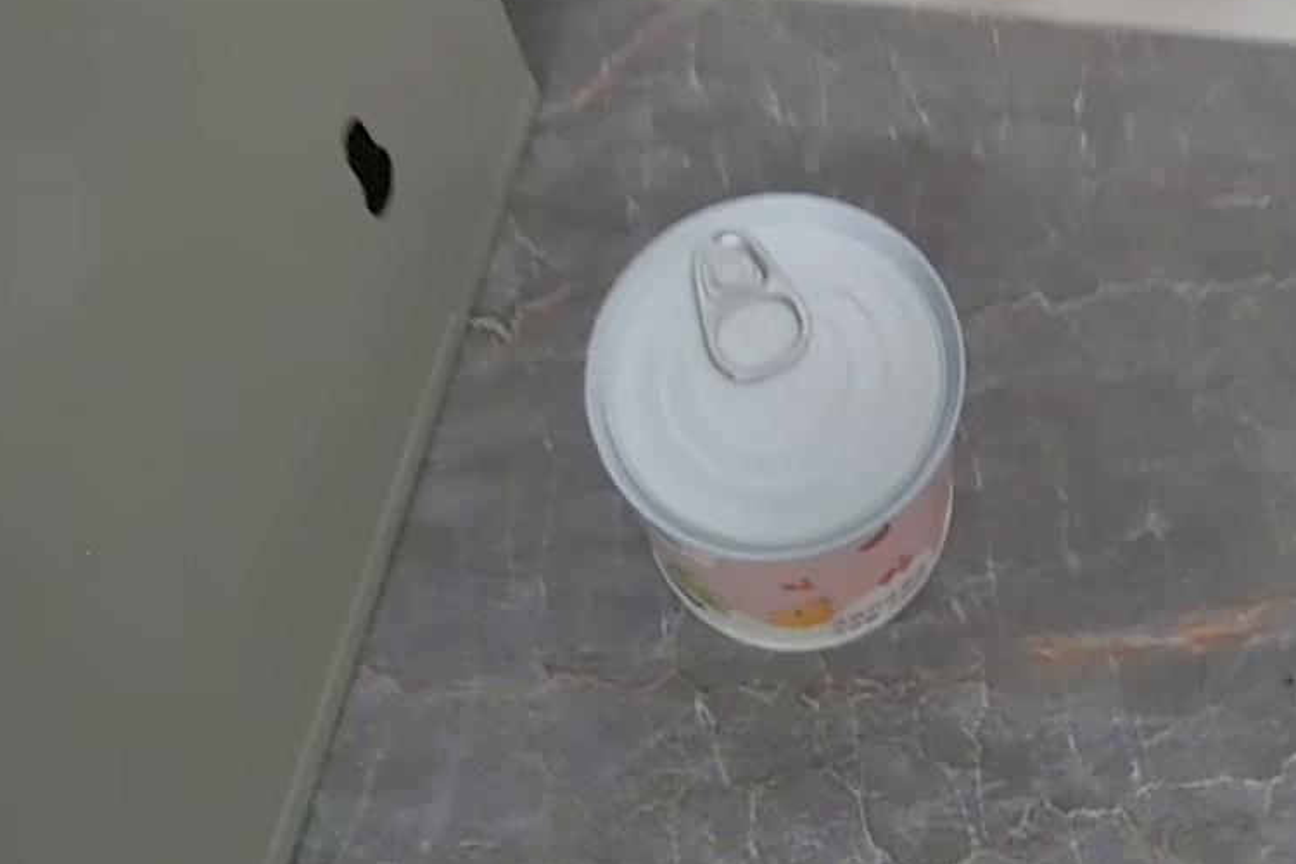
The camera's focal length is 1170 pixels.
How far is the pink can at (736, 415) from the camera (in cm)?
23.1
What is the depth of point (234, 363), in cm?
22.0
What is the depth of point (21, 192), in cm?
16.7
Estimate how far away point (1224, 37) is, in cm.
34.0
